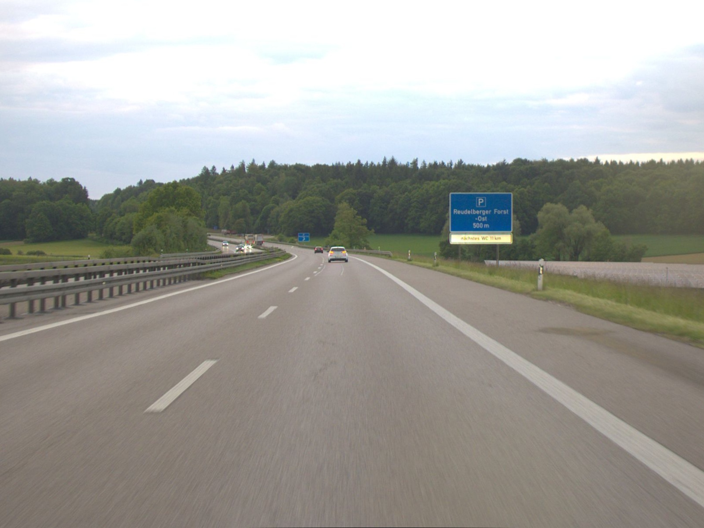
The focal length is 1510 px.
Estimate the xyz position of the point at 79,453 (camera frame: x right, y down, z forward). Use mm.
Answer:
(-1973, 1360, 10941)

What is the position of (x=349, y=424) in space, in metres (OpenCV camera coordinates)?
(-0.02, 1.33, 12.62)

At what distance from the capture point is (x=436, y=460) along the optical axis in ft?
34.2

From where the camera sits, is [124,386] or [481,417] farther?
[124,386]

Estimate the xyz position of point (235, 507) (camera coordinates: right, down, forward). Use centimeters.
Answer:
(-67, 140, 873)

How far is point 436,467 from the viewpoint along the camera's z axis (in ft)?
33.6

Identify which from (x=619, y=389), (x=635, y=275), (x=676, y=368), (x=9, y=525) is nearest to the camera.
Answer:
(x=9, y=525)

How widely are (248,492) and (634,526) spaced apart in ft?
7.92

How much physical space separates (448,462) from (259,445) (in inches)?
66.0

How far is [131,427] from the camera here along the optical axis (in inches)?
487

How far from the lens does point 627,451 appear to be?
11.1m

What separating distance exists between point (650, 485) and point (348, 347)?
12.6 meters

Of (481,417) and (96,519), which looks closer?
(96,519)

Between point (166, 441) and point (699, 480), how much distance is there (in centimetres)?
411

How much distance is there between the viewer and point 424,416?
1325cm

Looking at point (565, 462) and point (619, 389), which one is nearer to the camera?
point (565, 462)

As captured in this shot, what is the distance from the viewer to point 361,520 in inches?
327

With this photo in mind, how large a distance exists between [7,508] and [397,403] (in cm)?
613

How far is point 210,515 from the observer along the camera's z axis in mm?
8418

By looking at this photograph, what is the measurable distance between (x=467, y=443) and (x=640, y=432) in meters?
1.61

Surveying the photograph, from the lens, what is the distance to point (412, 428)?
40.5 ft

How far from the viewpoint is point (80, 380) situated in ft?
54.8

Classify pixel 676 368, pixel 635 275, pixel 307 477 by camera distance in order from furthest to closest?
pixel 635 275
pixel 676 368
pixel 307 477
